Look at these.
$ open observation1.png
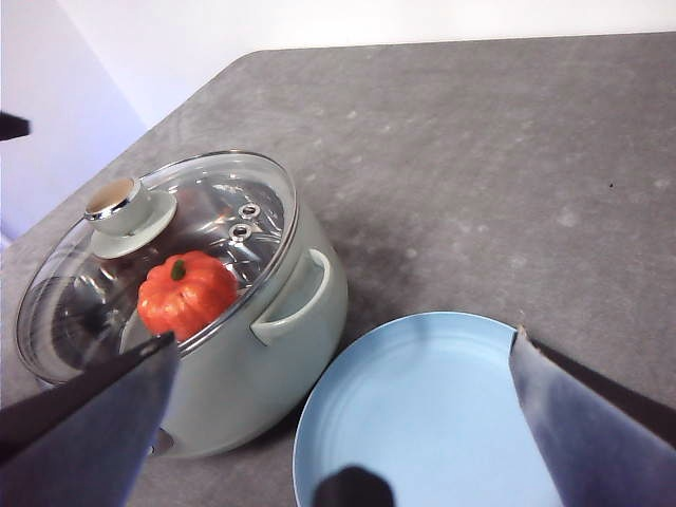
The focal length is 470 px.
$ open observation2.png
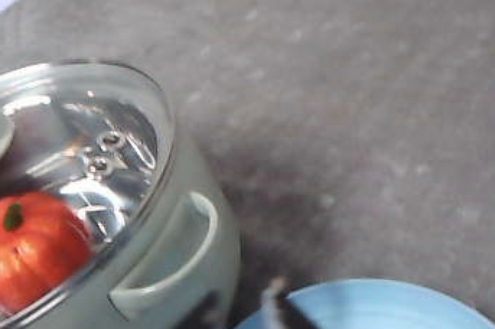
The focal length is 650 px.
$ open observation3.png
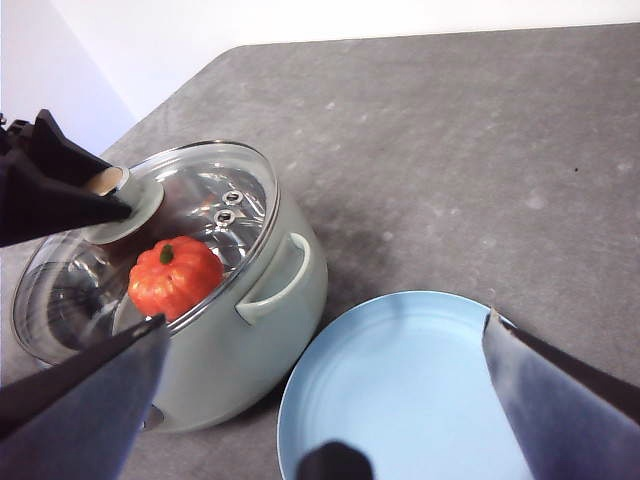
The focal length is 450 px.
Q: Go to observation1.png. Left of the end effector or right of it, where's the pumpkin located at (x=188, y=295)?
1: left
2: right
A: 1
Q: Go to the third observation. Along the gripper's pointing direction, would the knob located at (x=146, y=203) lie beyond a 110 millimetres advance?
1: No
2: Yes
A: 2
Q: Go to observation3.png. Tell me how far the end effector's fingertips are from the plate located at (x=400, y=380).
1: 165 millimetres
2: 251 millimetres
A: 2
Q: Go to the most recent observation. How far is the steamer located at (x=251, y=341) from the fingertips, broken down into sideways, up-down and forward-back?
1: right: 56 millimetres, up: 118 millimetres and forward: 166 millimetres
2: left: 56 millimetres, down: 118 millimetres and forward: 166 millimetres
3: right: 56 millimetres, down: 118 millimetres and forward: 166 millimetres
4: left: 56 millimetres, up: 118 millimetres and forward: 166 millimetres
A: 2
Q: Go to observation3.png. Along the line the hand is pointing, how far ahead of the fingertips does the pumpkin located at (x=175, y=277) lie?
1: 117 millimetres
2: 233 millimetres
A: 2
